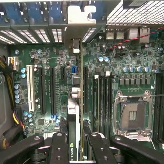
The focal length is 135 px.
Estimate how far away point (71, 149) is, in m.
0.13
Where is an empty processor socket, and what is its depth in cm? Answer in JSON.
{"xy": [135, 116], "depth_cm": 26.9}
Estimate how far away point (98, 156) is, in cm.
7.7
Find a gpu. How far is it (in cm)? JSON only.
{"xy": [73, 112], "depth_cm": 13.1}
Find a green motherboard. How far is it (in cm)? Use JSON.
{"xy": [135, 65], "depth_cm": 25.7}
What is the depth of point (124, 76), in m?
0.26
